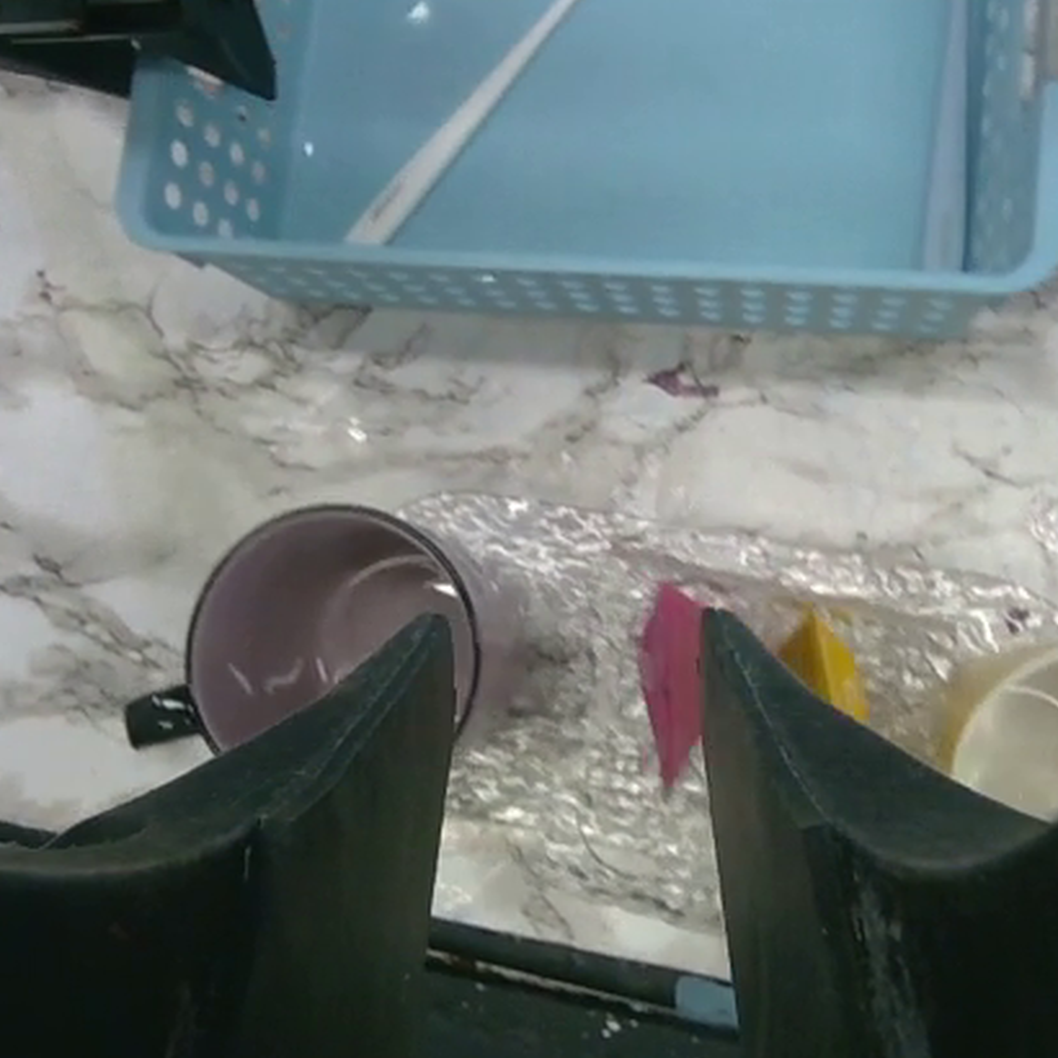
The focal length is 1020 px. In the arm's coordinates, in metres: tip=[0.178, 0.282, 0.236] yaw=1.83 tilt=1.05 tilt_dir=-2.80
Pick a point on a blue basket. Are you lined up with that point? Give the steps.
Blue basket: pixel (803, 122)
Spot straight below the gripper: (640, 651)
Offset right in the image ≈ 0.049 m
Offset up in the image ≈ 0.201 m
Image right, in the arm's axes = (cos(yaw), sin(yaw)) = (cos(1.83), sin(1.83)) = (-0.256, 0.967)
Image up, in the arm's axes = (-sin(yaw), cos(yaw)) = (-0.967, -0.256)
Move = offset right × image right + offset up × image up = 0.049 × (-0.256, 0.967) + 0.201 × (-0.967, -0.256) = (-0.207, -0.004) m
Goal = tip + move = (0.178, 0.282) + (-0.207, -0.004) = (-0.029, 0.278) m
Length of the move = √((-0.207)² + (-0.004)²) = 0.207 m
Lined up (within 0.02 m)? 0.207 ≥ 0.02, so no
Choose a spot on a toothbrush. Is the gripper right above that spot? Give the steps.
Toothbrush: pixel (403, 194)
Spot straight below the gripper: (640, 651)
Offset right in the image ≈ -0.109 m
Offset up in the image ≈ 0.186 m
Image right, in the arm's axes = (cos(yaw), sin(yaw)) = (cos(1.83), sin(1.83)) = (-0.256, 0.967)
Image up, in the arm's axes = (-sin(yaw), cos(yaw)) = (-0.967, -0.256)
Move = offset right × image right + offset up × image up = -0.109 × (-0.256, 0.967) + 0.186 × (-0.967, -0.256) = (-0.152, -0.153) m
Goal = tip + move = (0.178, 0.282) + (-0.152, -0.153) = (0.026, 0.129) m
Length of the move = √((-0.152)² + (-0.153)²) = 0.216 m
Lined up (within 0.02 m)? 0.216 ≥ 0.02, so no
